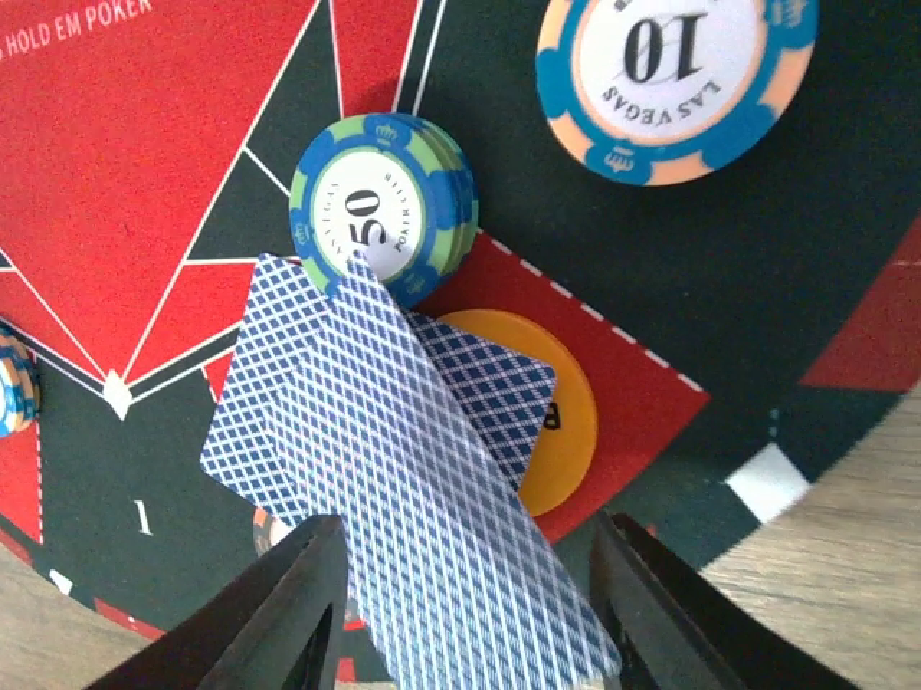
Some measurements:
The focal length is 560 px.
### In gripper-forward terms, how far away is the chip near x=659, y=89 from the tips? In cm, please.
2.4 centimeters

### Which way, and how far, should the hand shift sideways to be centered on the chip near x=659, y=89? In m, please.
0.029 meters to the right

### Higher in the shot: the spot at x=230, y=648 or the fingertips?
the fingertips

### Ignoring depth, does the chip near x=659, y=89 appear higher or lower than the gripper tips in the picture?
higher

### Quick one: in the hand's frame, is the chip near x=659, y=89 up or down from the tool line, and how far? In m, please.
0.071 meters up

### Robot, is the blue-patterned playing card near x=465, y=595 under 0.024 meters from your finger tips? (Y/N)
Y

